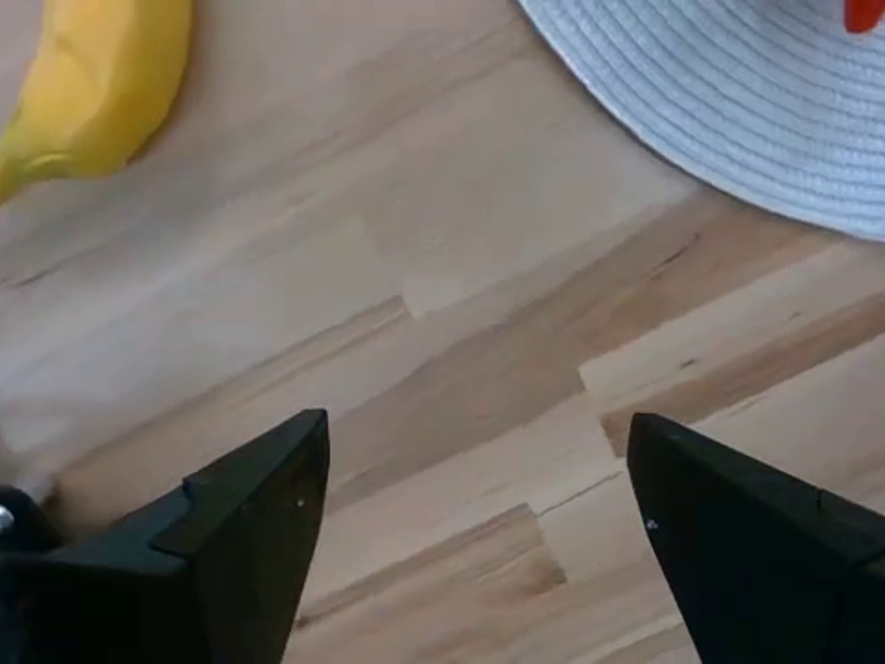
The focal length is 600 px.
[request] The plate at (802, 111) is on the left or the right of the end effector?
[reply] right
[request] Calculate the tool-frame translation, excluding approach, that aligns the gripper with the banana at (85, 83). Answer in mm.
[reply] left by 110, up by 66
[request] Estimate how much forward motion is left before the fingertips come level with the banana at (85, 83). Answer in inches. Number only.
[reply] 3.3
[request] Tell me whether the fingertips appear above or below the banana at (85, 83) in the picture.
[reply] below
